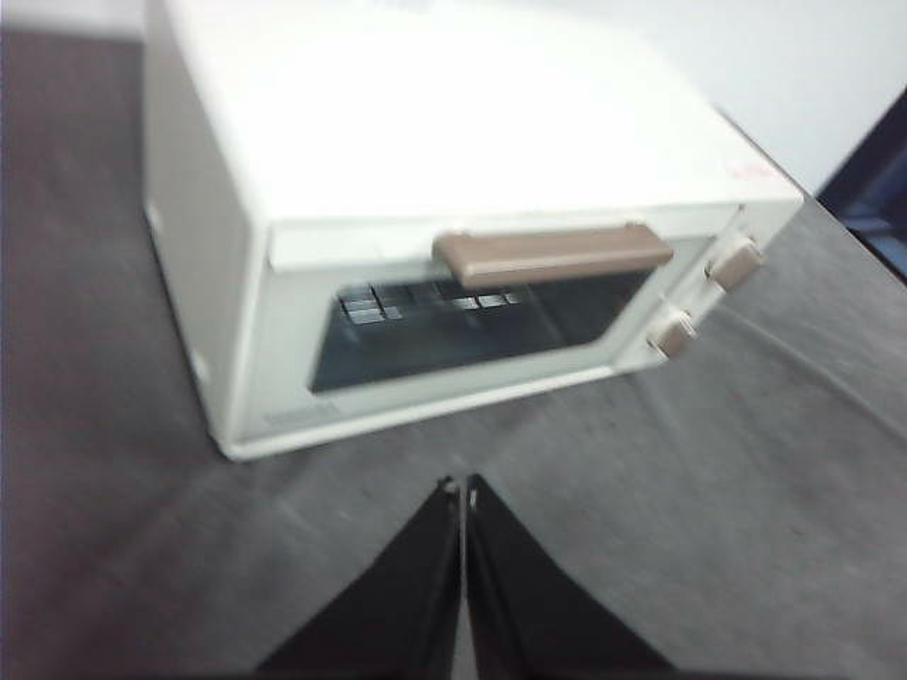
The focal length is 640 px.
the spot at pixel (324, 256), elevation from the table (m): 0.179
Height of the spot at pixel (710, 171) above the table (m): 0.207
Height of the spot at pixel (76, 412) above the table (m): 0.000
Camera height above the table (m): 0.364
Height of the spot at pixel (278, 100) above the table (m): 0.205
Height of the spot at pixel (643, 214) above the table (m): 0.198
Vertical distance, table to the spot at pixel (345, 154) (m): 0.205
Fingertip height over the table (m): 0.260
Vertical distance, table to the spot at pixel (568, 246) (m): 0.193
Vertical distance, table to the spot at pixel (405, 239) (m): 0.187
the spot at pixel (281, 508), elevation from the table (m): 0.000
